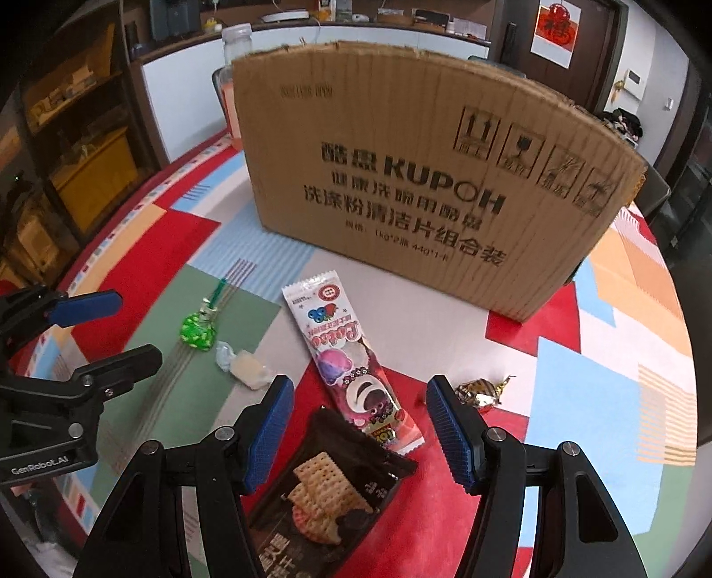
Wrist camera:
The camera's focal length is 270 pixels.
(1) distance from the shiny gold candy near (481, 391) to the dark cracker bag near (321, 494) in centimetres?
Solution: Best guess: 10.5 centimetres.
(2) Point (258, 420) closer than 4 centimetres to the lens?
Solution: No.
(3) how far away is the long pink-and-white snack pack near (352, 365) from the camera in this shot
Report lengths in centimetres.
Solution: Depth: 15.6 centimetres.
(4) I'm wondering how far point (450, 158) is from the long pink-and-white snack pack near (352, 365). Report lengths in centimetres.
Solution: roughly 12.3 centimetres
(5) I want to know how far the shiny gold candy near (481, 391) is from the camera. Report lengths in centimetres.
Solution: Approximately 14.5 centimetres.
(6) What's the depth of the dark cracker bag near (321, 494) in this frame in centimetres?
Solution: It's roughly 11.1 centimetres from the lens.
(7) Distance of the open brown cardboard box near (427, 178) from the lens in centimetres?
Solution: I'd say 12.7 centimetres.
